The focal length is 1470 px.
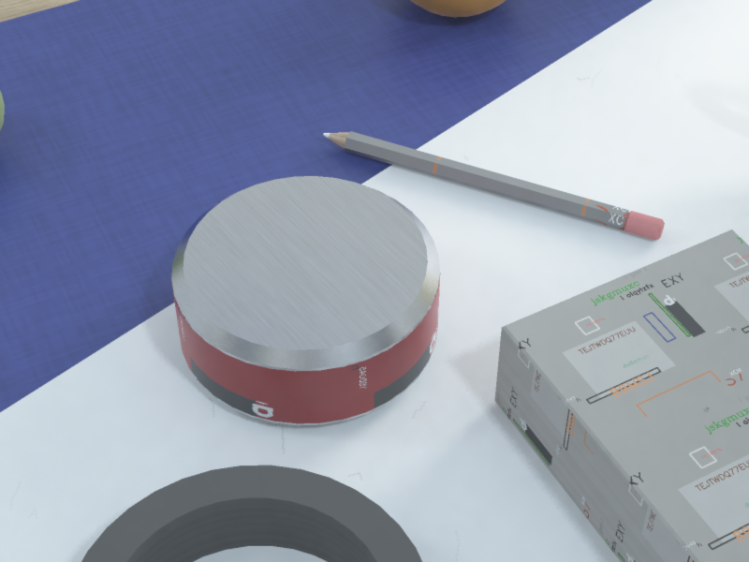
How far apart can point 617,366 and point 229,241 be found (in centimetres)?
12.9

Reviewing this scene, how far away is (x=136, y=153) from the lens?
21.66 inches

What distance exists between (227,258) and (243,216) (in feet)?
0.064

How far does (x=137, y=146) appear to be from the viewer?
55.3 cm

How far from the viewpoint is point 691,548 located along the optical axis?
385 mm

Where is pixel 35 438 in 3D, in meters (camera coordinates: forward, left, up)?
(0.456, 0.106, -0.049)

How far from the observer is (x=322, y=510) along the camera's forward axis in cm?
40.9

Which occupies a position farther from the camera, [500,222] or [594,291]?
[500,222]

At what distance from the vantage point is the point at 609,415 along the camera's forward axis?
416mm

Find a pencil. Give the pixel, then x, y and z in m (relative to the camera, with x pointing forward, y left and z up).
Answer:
(501, 184), at (0.528, -0.046, 0.035)

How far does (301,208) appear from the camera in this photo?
1.567 ft

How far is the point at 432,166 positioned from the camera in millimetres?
535

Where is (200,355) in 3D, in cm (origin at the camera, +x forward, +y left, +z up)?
(45.3, 5.4, -2.3)

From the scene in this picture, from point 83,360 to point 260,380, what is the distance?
0.071m

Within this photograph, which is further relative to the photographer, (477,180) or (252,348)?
(477,180)

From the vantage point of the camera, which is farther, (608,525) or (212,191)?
(212,191)

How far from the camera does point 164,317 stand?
49.2cm

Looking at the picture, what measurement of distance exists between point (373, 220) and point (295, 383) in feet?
0.213
